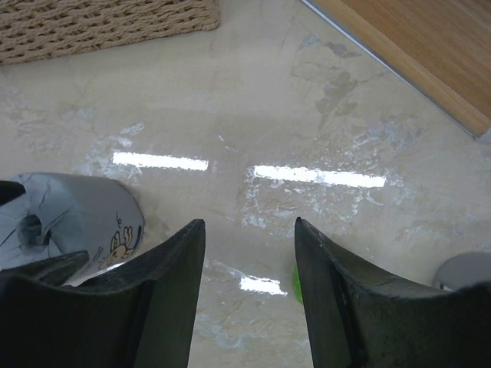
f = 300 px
Are the parallel jaws to the right of the basket seen at [38, 28]? True or false?
Answer: True.
Image-space vertical direction needed to move the basket seen at [38, 28] onto the grey paper towel roll seen at [64, 214]: up or down?
Answer: Down.
Need to move the gripper away from the grey paper towel roll seen at [64, 214] — which way sideways should it go?
Answer: Right.
